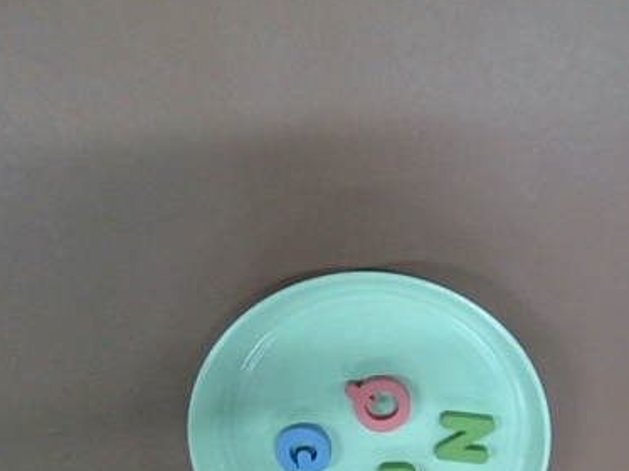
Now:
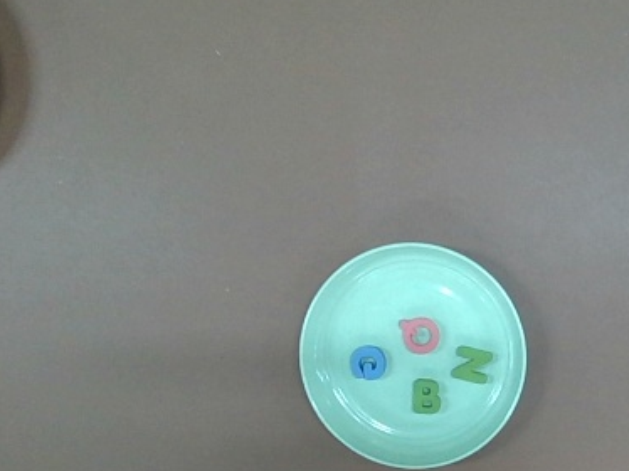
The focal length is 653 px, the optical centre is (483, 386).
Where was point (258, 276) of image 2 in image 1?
[96, 336]
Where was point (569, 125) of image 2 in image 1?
[601, 37]
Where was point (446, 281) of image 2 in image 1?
[412, 318]
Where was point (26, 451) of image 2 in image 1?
out of view
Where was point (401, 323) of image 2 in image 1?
[347, 387]
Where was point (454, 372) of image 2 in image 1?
[439, 450]
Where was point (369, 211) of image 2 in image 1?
[267, 212]
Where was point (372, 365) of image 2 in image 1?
[310, 453]
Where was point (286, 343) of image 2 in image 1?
[167, 433]
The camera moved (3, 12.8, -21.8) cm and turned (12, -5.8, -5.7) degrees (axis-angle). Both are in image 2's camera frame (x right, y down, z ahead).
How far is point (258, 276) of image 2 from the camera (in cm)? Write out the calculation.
In image 1: (96, 336)
Lens distortion: small
With the camera's turn undone = (96, 336) rotated by (-12, 5.8, 5.7) degrees = (180, 439)
Shift in y = 439 − 276 = 163 px
Pixels from centre = 439 − 386 = 53 px
Depth = (focal length × move down − pixels from centre × move ahead) / shift = (653 × 12.8 − 53 × (-21.8)) / 163 = (8358.4 − (-1155.4)) / 163 = 9513.8 / 163 = 58.4 cm
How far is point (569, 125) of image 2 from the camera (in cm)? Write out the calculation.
In image 1: (601, 37)
Lens distortion: small
With the camera's turn undone = (601, 37) rotated by (-12, 5.8, 5.7) degrees = (684, 206)
Shift in x = 684 − 569 = 115 px
Pixels from centre = 684 − 483 = 201 px
Depth = (focal length × move right − pixels from centre × move ahead) / shift = (653 × 3 − 201 × (-21.8)) / 115 = (1959 − (-4381.8)) / 115 = 6340.8 / 115 = 55.1 cm
